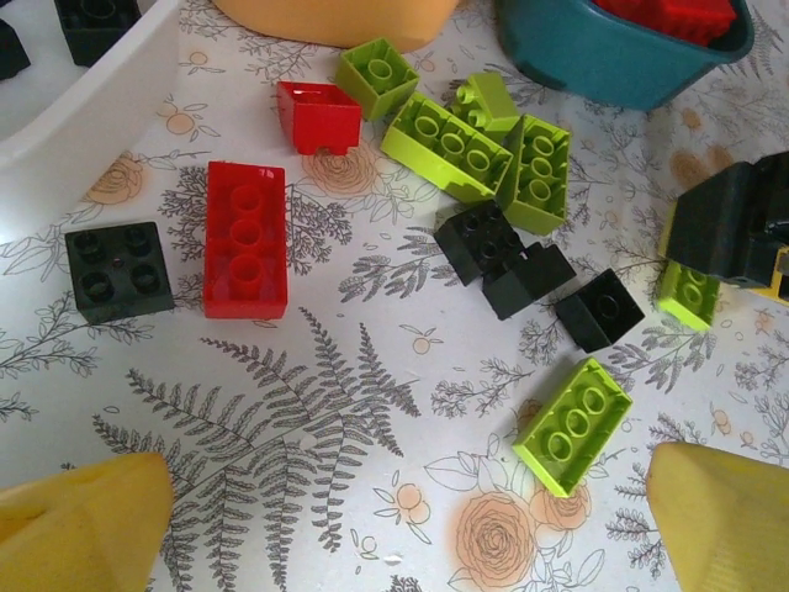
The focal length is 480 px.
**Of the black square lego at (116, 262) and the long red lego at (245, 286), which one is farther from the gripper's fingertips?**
The black square lego.

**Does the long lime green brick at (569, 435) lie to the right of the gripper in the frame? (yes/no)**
Yes.

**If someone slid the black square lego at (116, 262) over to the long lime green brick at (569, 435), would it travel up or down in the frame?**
Down.

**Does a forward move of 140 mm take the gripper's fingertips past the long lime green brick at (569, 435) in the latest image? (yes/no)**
Yes.

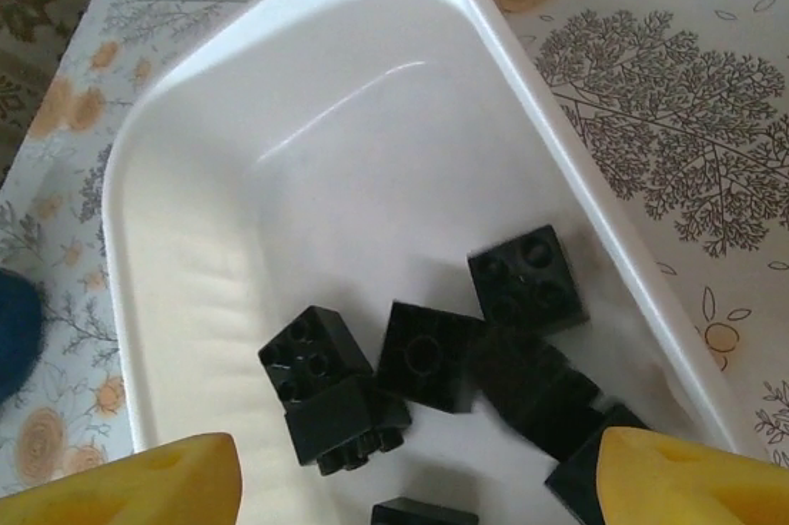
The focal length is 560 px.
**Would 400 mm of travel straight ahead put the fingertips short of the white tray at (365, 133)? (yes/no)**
No.

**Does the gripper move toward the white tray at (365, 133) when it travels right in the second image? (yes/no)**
No.

